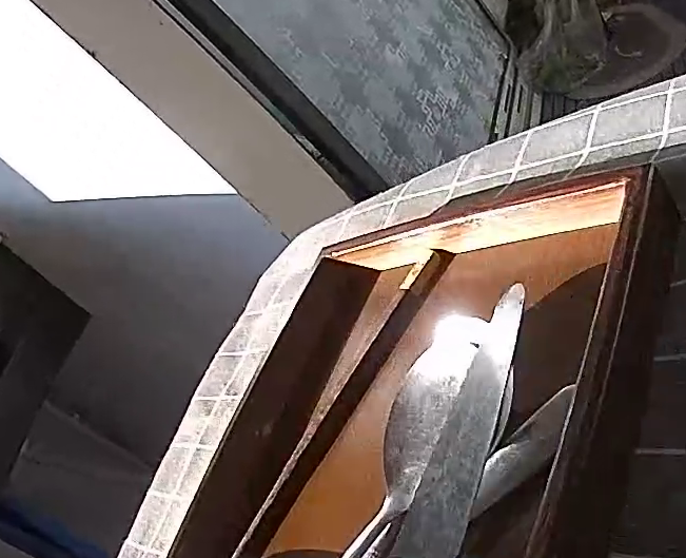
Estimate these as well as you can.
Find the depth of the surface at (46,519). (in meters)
Approximately 0.871 m.
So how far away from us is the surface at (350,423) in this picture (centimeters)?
Around 25.3 cm.
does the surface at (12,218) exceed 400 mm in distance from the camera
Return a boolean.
True
